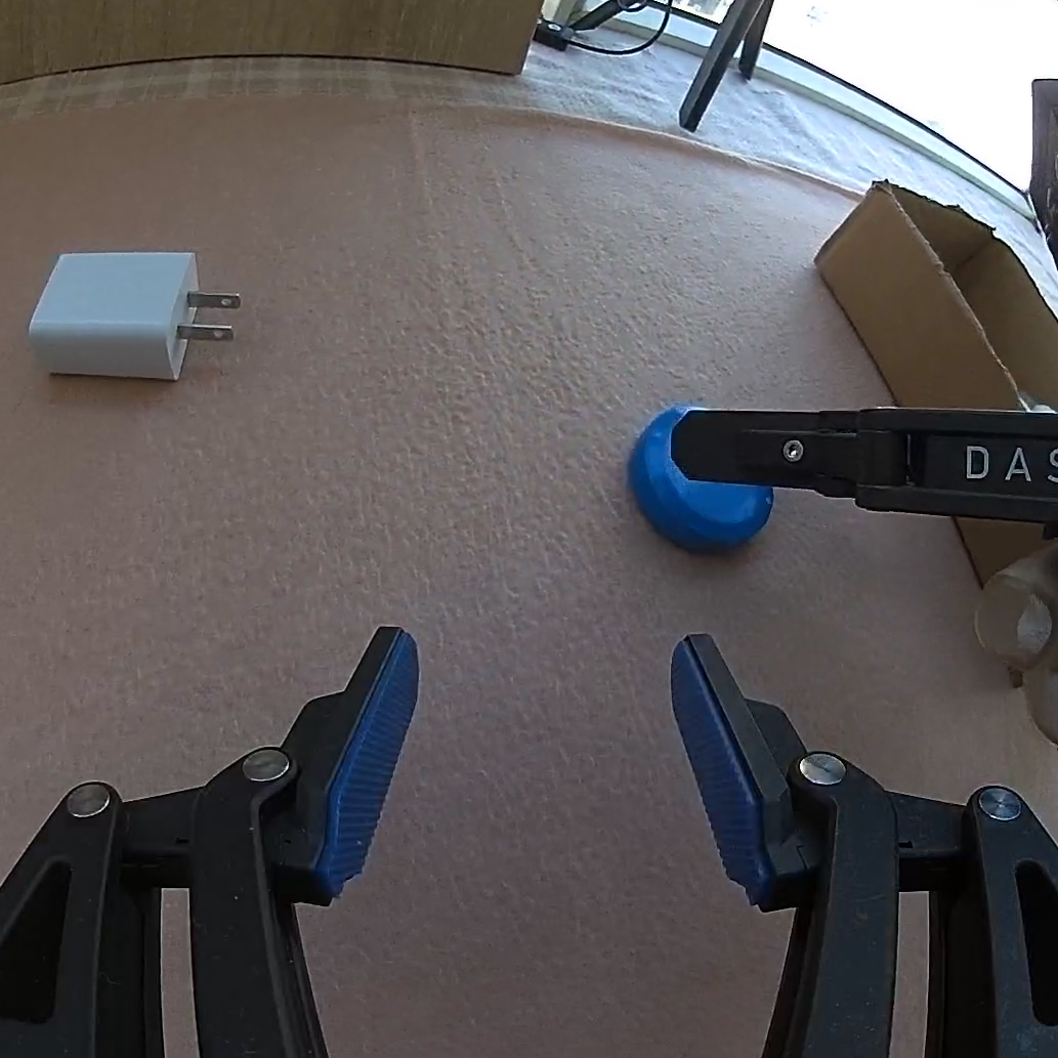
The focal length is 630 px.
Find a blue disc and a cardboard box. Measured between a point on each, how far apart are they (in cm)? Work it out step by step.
Blue disc: pixel (703, 515), depth ~ 18.4 cm
Cardboard box: pixel (947, 312), depth ~ 24.0 cm
Difference in the image plane ~ 16.3 cm
Depth difference = 24.0 - 18.4 = 5.6 cm
Distance = sqrt(difference in the image plane**2 + depth difference**2) = sqrt(16.3**2 + 5.6**2) = 17.2 cm
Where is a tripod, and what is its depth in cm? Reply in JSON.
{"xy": [743, 31], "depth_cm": 32.2}
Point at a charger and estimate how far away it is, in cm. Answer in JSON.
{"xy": [117, 312], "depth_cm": 14.1}
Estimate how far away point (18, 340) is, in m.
0.146
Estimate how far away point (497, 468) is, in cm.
18.5
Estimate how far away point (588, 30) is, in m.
0.394
